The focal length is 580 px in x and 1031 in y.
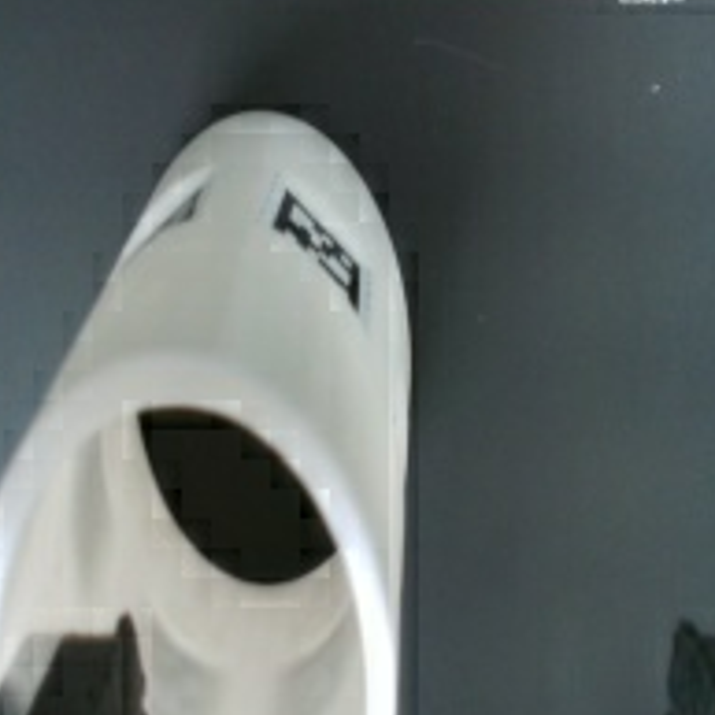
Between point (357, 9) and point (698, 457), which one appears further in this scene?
point (698, 457)

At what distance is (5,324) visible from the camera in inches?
6.92

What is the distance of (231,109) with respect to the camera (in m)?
0.17

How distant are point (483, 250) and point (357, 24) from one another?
0.05m

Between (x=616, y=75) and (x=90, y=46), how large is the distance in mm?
150

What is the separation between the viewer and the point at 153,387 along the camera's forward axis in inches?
3.85

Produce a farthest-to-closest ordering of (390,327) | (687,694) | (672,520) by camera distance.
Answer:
(672,520)
(390,327)
(687,694)

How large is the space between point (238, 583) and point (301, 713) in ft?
0.16

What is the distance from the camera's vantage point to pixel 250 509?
0.602 feet

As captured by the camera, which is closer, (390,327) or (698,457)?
(390,327)

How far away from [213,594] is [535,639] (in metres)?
0.11

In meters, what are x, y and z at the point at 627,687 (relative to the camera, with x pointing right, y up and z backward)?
(0.093, -0.064, -0.201)

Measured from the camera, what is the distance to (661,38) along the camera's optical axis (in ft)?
0.56

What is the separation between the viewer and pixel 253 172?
14.3cm

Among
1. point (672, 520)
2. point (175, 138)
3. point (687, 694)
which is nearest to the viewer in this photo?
point (687, 694)

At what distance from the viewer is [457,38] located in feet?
0.55

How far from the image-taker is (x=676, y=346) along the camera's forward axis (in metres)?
0.18

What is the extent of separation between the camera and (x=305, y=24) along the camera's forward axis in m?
0.17

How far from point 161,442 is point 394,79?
93 mm

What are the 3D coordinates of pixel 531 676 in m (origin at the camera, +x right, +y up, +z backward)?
(0.060, -0.061, -0.199)

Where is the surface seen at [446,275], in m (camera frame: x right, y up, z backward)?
(0.027, 0.014, -0.178)

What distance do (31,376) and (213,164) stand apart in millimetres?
76

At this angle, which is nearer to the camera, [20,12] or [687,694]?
[687,694]
